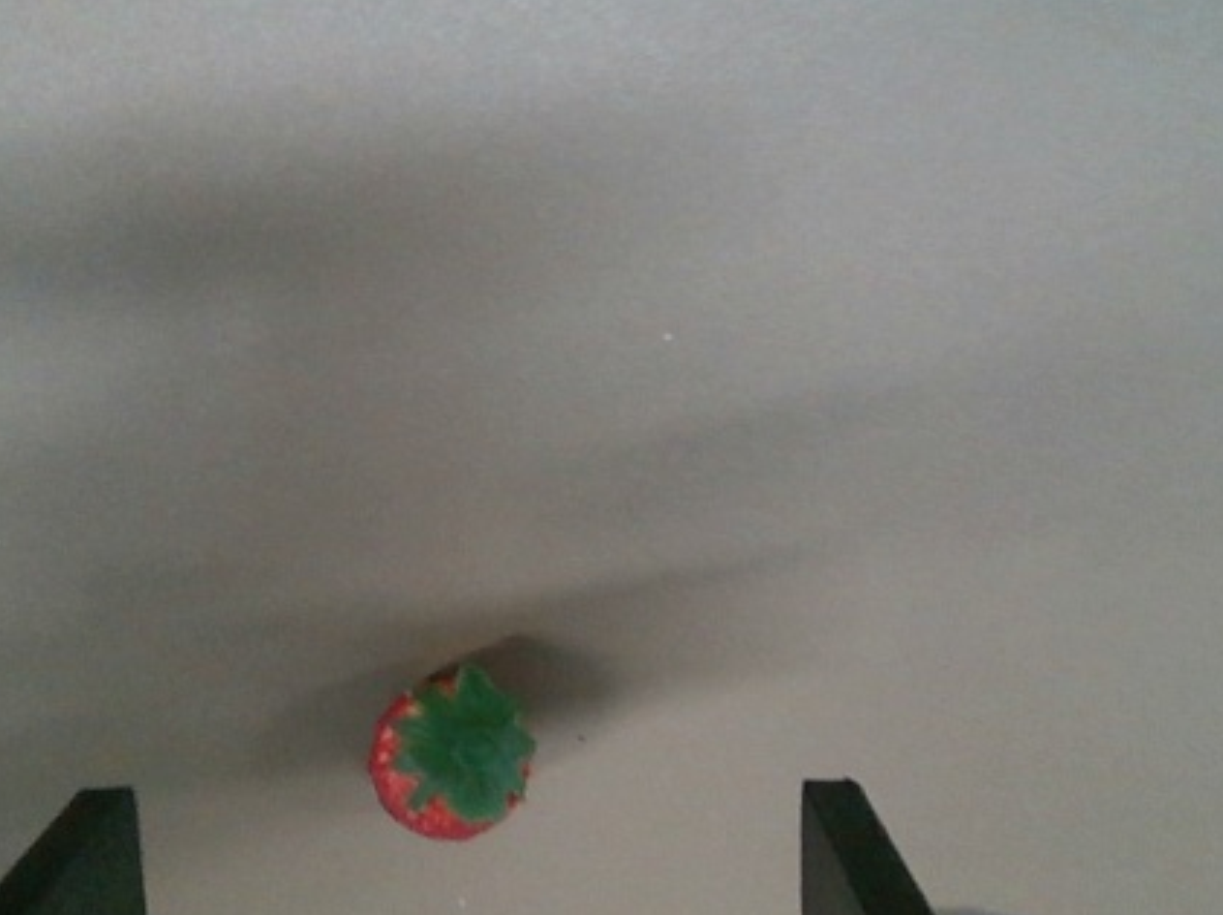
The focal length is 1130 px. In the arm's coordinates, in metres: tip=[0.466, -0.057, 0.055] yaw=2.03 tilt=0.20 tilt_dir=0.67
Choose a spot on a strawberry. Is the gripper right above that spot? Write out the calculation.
Strawberry: pixel (454, 747)
Spot straight below the gripper: (476, 572)
Offset right in the picture: about -0.005 m
Offset up in the picture: about -0.030 m
Picture right, in the arm's axes = (cos(yaw), sin(yaw)) = (cos(2.03), sin(2.03)) = (-0.443, 0.896)
Picture up, in the arm's axes = (-sin(yaw), cos(yaw)) = (-0.896, -0.443)
Move = offset right * picture right + offset up * picture up = -0.005 * (-0.443, 0.896) + (-0.030) * (-0.896, -0.443) = (0.029, 0.009) m
Goal = tip + move = (0.466, -0.057) + (0.029, 0.009) = (0.495, -0.048) m
Distance to move = sqrt(0.029^2 + 0.009^2) = 0.030 m
Lined up (within 0.02 m)? 0.030 >= 0.02, so no
